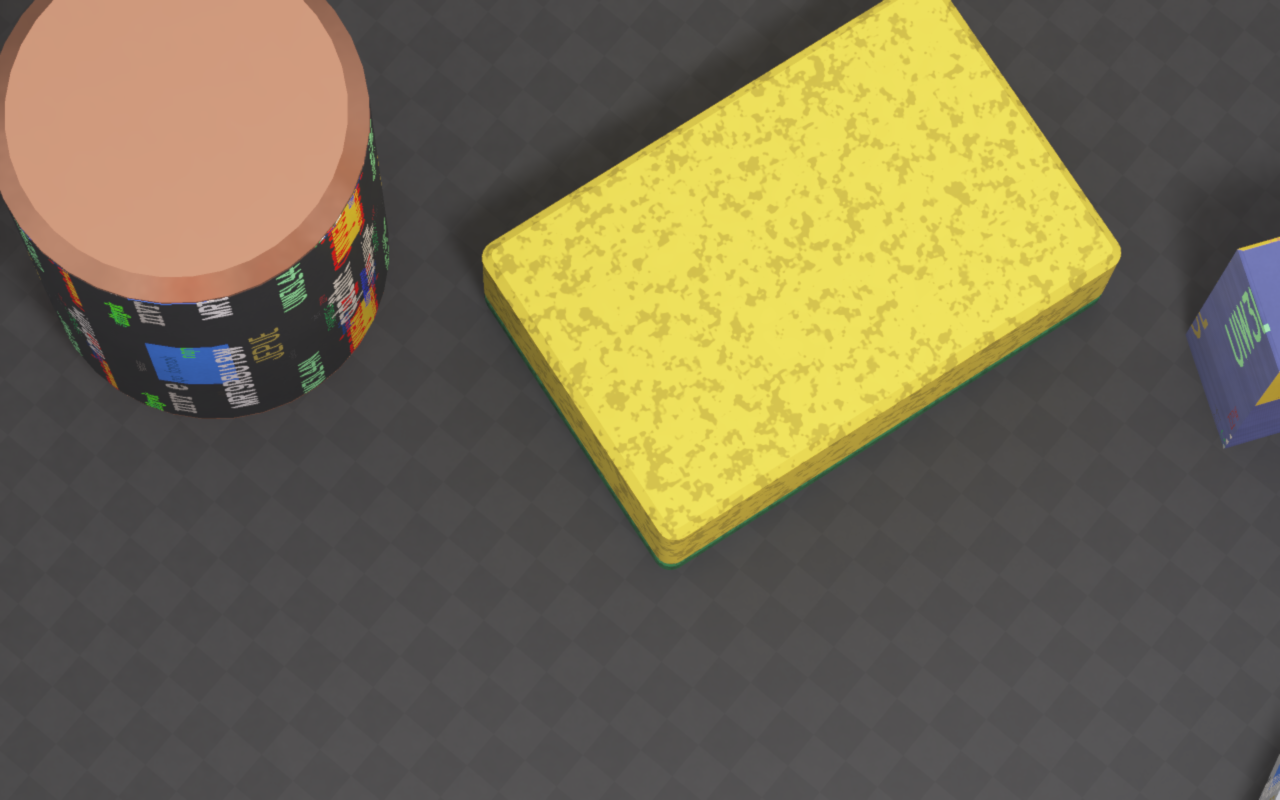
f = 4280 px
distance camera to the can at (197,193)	32 inches
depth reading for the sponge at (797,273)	35 inches
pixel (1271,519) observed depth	36 inches
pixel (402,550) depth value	36 inches
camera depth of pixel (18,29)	33 inches
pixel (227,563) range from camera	36 inches
